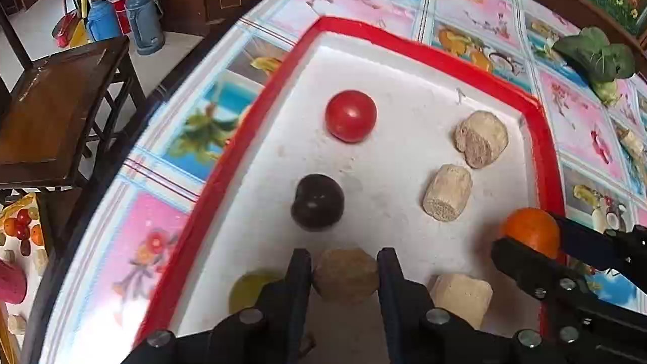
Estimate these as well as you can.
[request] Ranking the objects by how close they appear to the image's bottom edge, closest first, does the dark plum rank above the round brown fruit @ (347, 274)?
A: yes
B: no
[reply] B: no
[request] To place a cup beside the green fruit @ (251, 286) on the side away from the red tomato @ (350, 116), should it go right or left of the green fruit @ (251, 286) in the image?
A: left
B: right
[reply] A: left
